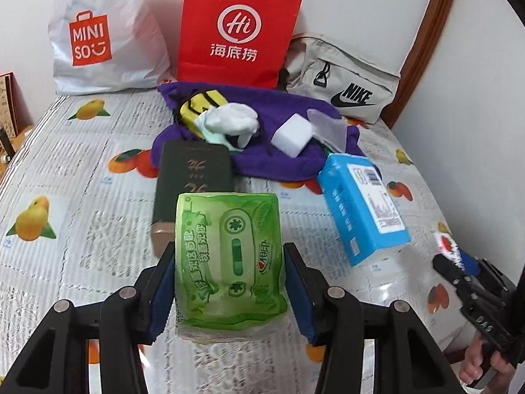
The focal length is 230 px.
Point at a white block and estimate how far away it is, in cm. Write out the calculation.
Position in the image: (292, 136)
Opposite edges: (281, 125), (306, 145)
Size in the image = sqrt((306 - 281)**2 + (145 - 125)**2) = 32 px
True size ~ 5.2 cm
Distance from the camera = focal length * true size / size in the image = 230 * 5.2 / 32 = 37.4 cm
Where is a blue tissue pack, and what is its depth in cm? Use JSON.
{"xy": [362, 208], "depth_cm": 26.1}
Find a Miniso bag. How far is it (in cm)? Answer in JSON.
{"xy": [102, 20], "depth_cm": 26.4}
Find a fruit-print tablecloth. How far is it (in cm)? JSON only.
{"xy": [57, 183], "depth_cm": 25.5}
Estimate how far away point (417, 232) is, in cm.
33.5
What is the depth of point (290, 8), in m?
0.351
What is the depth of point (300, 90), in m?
0.505
